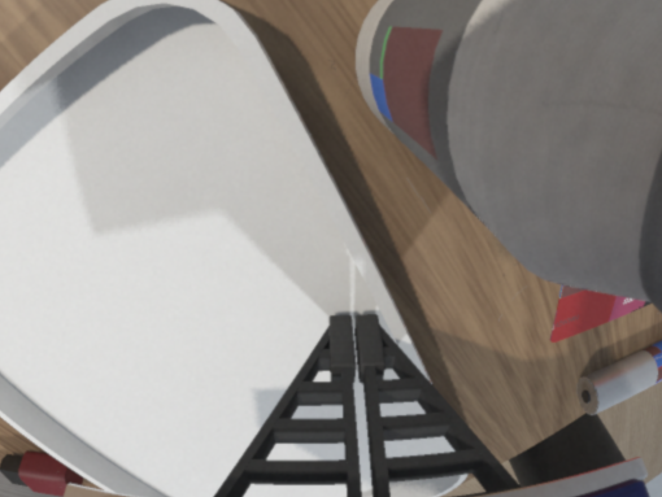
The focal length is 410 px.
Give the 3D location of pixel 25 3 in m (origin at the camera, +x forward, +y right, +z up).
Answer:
(0.069, -0.075, 0.062)

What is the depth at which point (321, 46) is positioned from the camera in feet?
0.292

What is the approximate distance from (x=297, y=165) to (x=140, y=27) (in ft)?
0.168

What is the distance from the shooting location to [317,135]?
101 millimetres

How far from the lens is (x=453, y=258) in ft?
0.415

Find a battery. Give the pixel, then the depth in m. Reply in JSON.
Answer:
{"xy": [631, 375], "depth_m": 0.163}

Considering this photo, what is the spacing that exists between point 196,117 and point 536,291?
128 mm

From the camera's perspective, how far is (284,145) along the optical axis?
98mm

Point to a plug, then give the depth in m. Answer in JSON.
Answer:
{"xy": [39, 472], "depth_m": 0.143}

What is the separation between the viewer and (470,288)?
13.4 cm

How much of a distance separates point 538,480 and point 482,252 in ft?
0.811

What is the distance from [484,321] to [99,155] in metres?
0.136

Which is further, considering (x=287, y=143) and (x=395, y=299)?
(x=395, y=299)

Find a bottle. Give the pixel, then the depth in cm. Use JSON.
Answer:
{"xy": [575, 121], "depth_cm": 2.9}

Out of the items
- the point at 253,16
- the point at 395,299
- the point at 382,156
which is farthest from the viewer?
the point at 395,299

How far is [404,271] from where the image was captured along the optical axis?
0.414 ft

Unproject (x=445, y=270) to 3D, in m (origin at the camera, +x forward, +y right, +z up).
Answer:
(0.128, 0.037, -0.007)

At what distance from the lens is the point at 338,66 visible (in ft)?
0.303

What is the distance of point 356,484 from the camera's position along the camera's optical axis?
0.259 ft

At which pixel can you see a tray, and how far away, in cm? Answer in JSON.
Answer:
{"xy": [148, 257], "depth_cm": 10.8}
